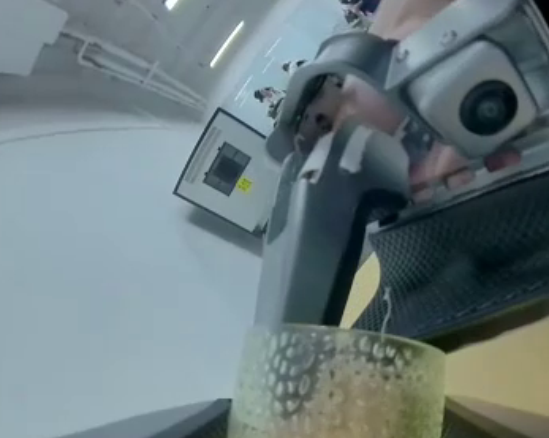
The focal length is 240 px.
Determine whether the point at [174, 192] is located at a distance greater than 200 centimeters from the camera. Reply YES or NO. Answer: NO
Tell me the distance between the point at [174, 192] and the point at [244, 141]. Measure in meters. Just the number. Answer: 0.376
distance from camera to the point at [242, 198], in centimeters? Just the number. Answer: 115.6
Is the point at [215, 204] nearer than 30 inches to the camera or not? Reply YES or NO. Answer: NO
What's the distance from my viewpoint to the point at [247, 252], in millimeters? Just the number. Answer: 1233
